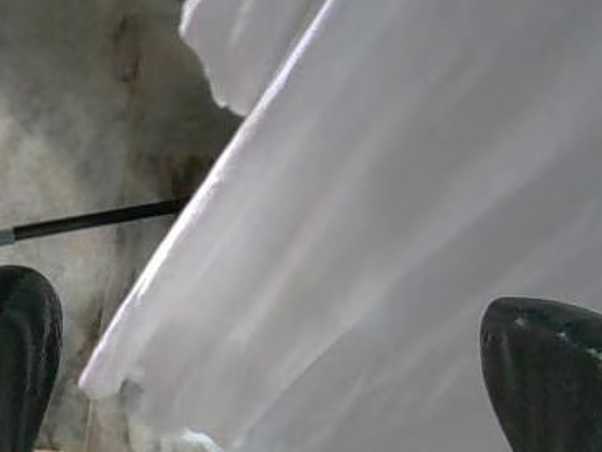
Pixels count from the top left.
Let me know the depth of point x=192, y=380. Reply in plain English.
From the lens, point x=192, y=380 is about 67.1 cm away.
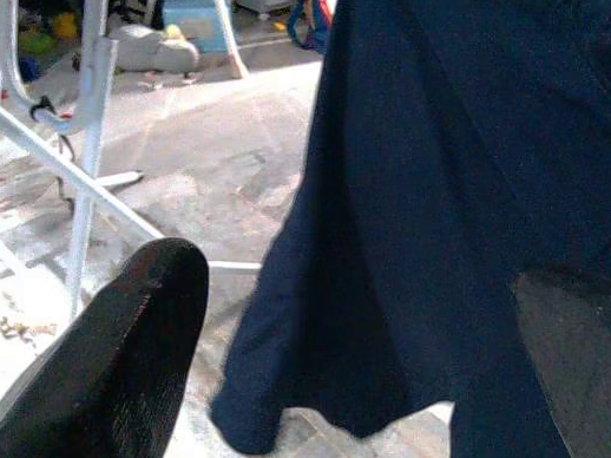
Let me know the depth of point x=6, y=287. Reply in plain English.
From the lens, point x=6, y=287 is about 109.0 cm away.
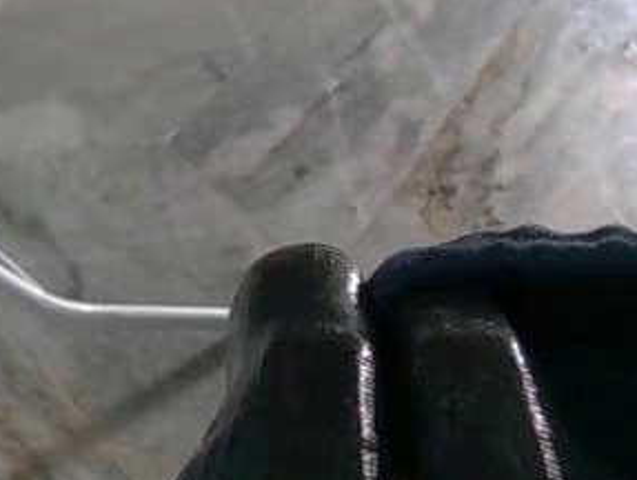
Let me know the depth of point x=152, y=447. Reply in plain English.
From the lens, point x=152, y=447 is about 93.7 cm away.
